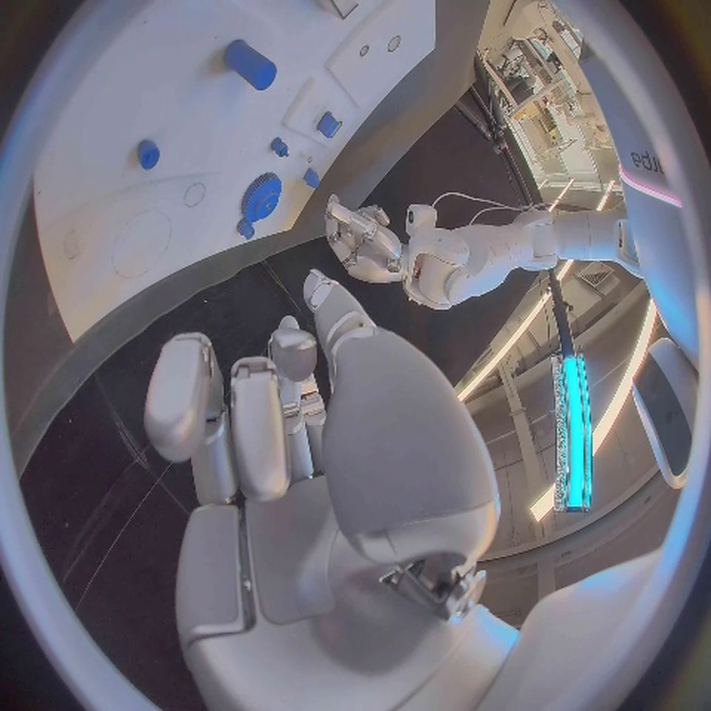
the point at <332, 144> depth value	251 millimetres
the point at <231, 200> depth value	189 millimetres
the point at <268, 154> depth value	178 millimetres
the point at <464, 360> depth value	1205 millimetres
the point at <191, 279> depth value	227 millimetres
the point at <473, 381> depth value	2086 millimetres
